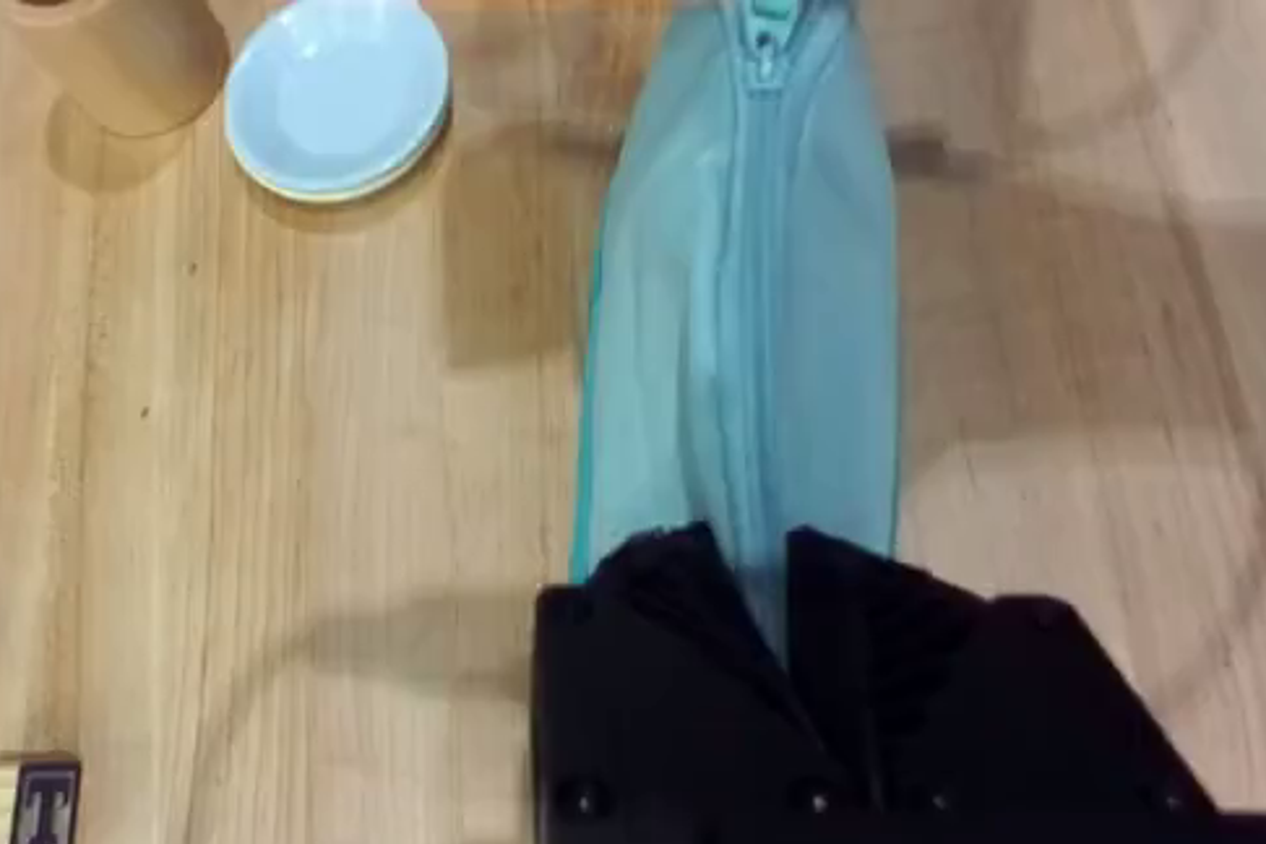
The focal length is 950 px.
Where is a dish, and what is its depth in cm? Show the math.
Pixel: (337, 97)
Opposite edges: (225, 102), (449, 102)
Size in pixels = 449 - 225 = 224 px
Actual size ~ 7.9 cm
Distance = focal length * actual size / size in pixels = 950 * 7.9 / 224 = 33.5 cm
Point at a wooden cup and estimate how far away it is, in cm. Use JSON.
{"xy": [123, 56], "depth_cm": 31.0}
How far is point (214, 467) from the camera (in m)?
0.306
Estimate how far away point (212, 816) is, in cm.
27.7
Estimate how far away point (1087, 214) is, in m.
0.285
